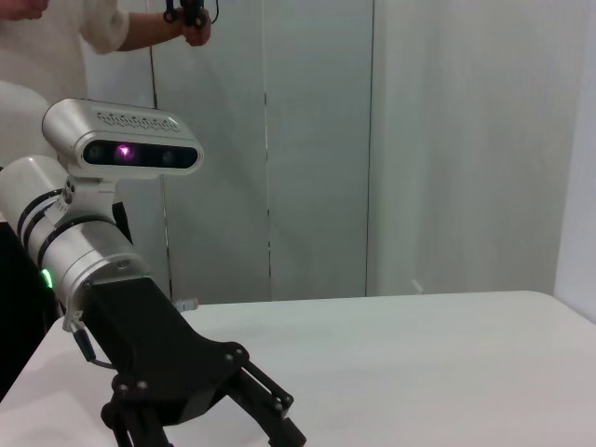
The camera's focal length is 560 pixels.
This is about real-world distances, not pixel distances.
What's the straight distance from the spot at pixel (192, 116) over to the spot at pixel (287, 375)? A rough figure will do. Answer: It comes to 1.5 m.
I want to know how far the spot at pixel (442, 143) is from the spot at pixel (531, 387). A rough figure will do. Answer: It's about 0.9 m.
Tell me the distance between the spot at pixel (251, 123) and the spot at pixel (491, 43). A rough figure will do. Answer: Around 1.0 m, point to point.
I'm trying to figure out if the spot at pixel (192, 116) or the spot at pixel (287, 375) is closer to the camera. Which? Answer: It looks like the spot at pixel (287, 375) is nearer.
